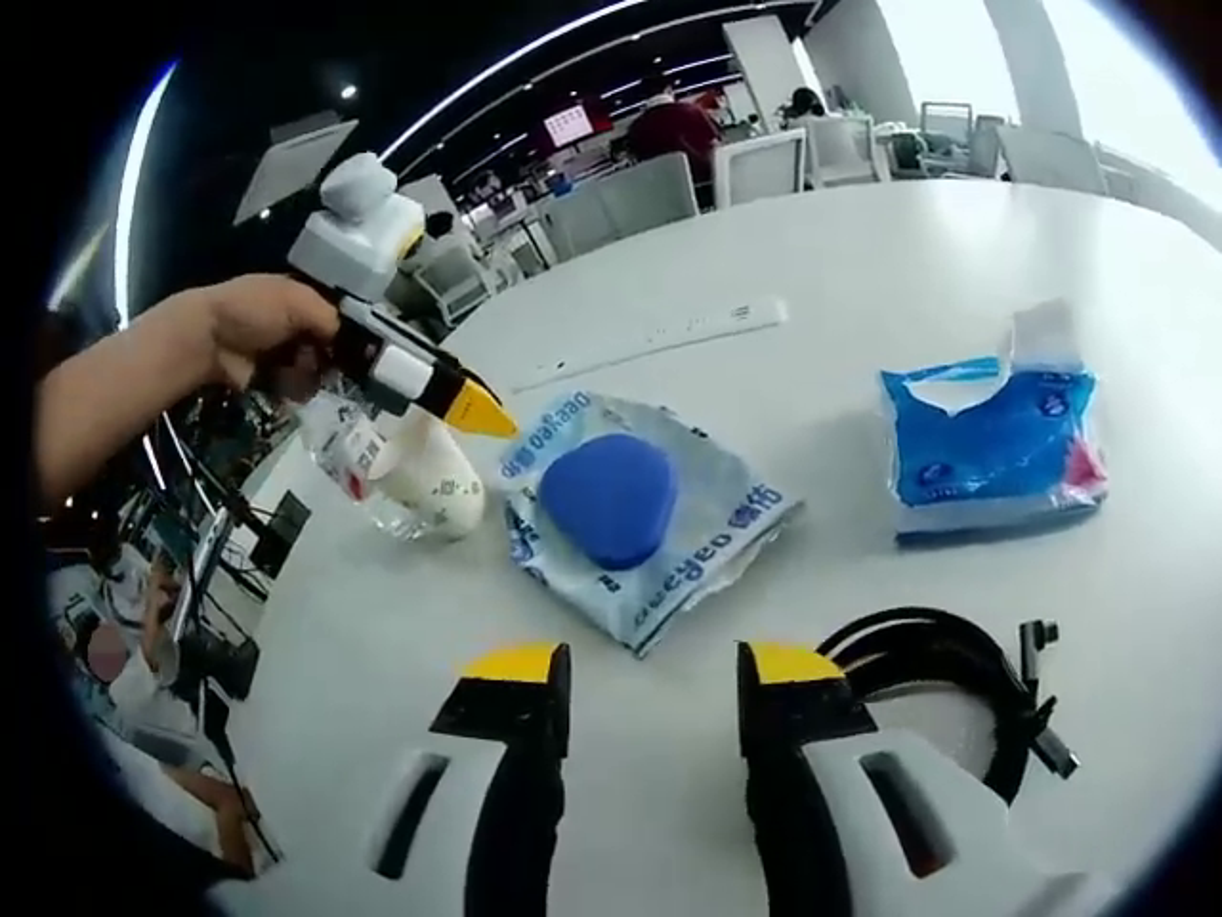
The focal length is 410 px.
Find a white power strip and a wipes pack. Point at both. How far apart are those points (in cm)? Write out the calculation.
White power strip: at (766, 314), depth ≈ 35.5 cm
Wipes pack: at (728, 514), depth ≈ 19.7 cm
Offset across the image ≈ 18.3 cm
Depth offset = 35.5 − 19.7 = 15.8 cm
Straight-line distance = √(offset across the image² + depth offset²) = √(18.3² + 15.8²) = 24.2 cm
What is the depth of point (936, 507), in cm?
14.2
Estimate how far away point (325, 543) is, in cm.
41.4
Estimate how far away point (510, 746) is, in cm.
6.0
